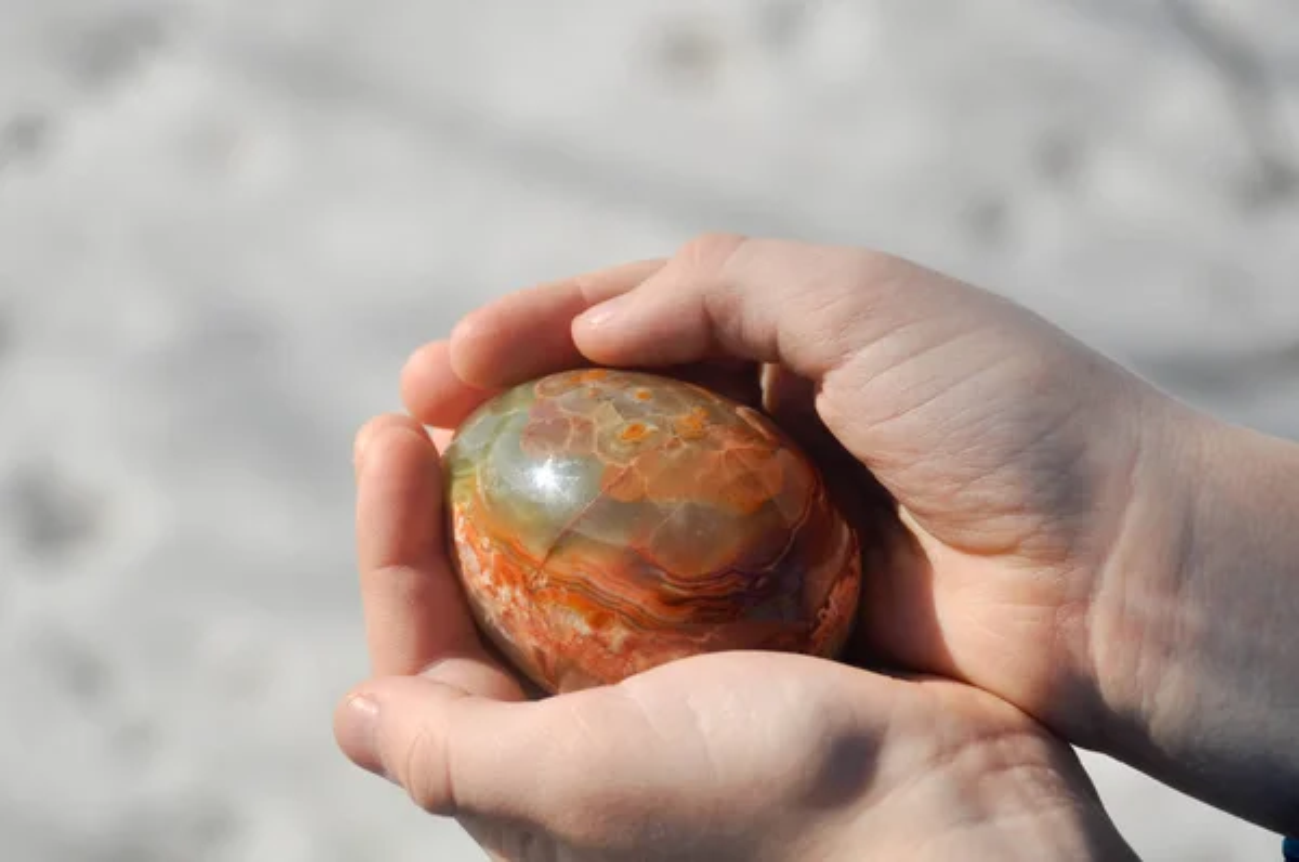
Operator: Estimate the true distance between the point at (122, 562) and the point at (85, 540). Answer in centimetres.
Robot: 0.9 cm
Operator: Find the depth of the point at (280, 510).
[a] 66.0 cm [b] 43.2 cm [c] 28.2 cm
Robot: b
Operator: Tell me the distance from the camera to the polished stone egg near (639, 529).
[a] 32.9 cm [b] 69.4 cm [c] 146.1 cm
Robot: a
Operator: From this vantage point, how far off is the point at (85, 540)?
[a] 42.3 cm [b] 76.7 cm [c] 12.9 cm [d] 23.4 cm
Robot: a
Operator: How far back from the lens is the point at (983, 733)?
[a] 15.6 cm [b] 22.7 cm [c] 33.0 cm
Robot: c
Operator: The point at (122, 562) — depth?
[a] 11.8 cm [b] 42.1 cm [c] 22.3 cm
Robot: b
Operator: From the polished stone egg near (639, 529), how far is the point at (280, 510)?
[a] 27.7 cm [b] 12.6 cm
Robot: b
